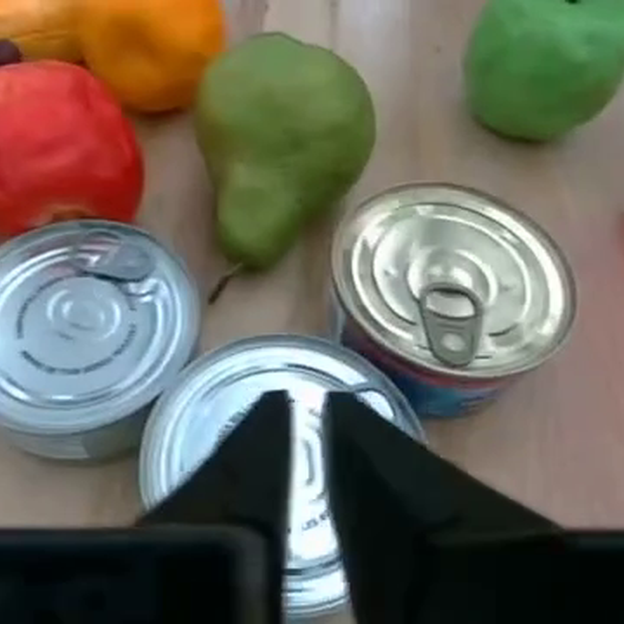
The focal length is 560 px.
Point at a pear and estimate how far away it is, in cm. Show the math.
Position in the image: (286, 132)
Opposite edges: (206, 163), (372, 129)
Size in pixels = √((372 - 206)² + (163 - 129)²) = 169 px
Actual size ≈ 7.0 cm
Distance = focal length · actual size / size in pixels = 560 · 7.0 / 169 = 23.2 cm
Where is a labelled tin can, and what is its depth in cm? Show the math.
Position in the image: (75, 319)
Opposite edges: (5, 434), (135, 227)
Size in pixels = √((135 - 5)² + (434 - 227)²) = 244 px
Actual size ≈ 8.8 cm
Distance = focal length · actual size / size in pixels = 560 · 8.8 / 244 = 20.2 cm
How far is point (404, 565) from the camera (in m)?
0.063
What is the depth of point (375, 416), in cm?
9.0
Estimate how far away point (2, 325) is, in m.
0.188
